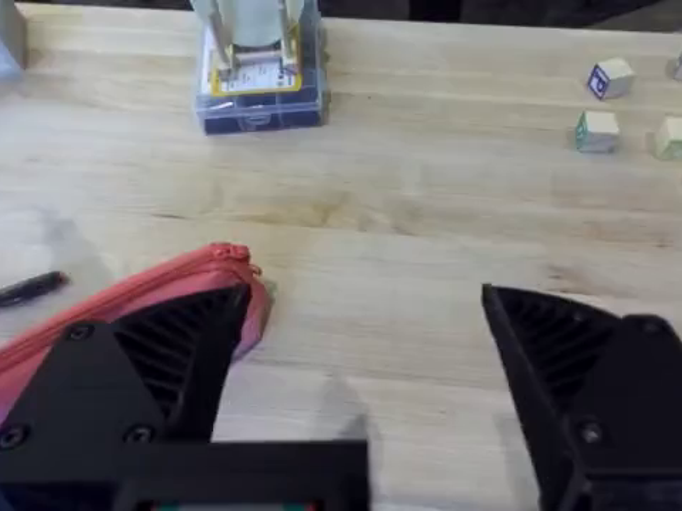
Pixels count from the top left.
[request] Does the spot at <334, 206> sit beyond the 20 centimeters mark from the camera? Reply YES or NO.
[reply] YES
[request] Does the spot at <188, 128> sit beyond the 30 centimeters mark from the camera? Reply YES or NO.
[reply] YES
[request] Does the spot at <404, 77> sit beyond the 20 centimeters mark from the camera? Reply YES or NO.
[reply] YES
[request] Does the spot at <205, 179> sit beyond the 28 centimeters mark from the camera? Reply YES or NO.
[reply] YES
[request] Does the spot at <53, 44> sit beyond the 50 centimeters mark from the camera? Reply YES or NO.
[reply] YES
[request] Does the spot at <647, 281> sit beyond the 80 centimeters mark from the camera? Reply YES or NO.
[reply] NO
